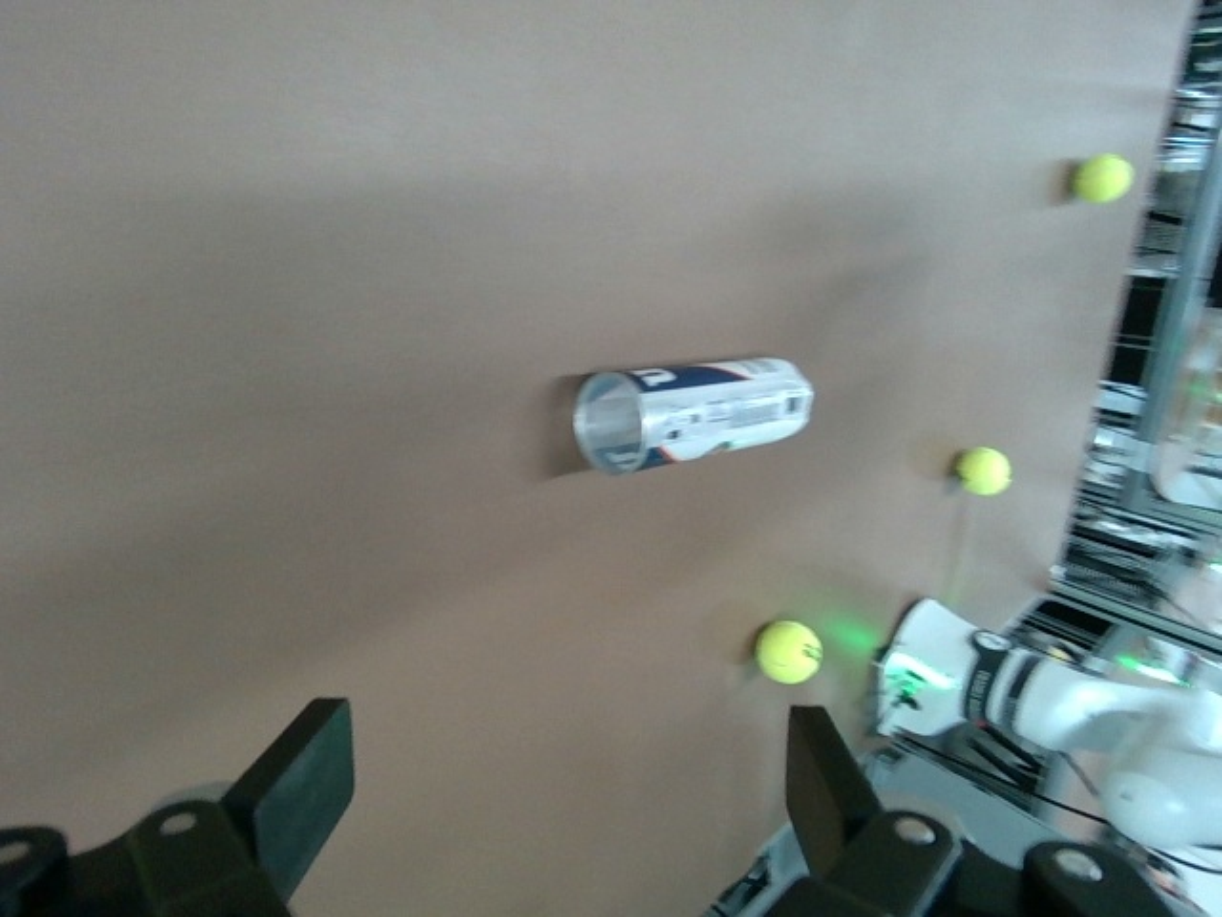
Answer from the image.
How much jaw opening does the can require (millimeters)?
70 millimeters
